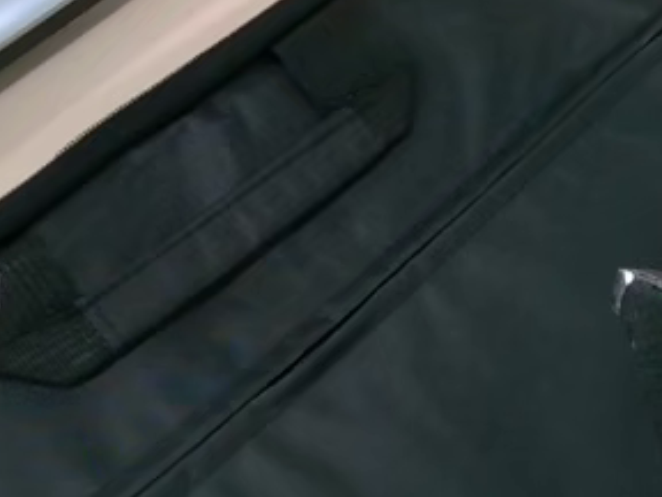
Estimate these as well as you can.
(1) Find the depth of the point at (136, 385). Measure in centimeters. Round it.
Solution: 25 centimeters
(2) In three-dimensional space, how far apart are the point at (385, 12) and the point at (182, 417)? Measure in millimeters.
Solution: 148 millimeters
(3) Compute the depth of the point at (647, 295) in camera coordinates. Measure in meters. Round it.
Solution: 0.11 meters
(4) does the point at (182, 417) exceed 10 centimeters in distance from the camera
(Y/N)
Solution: Y
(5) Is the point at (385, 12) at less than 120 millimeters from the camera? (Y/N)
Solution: N
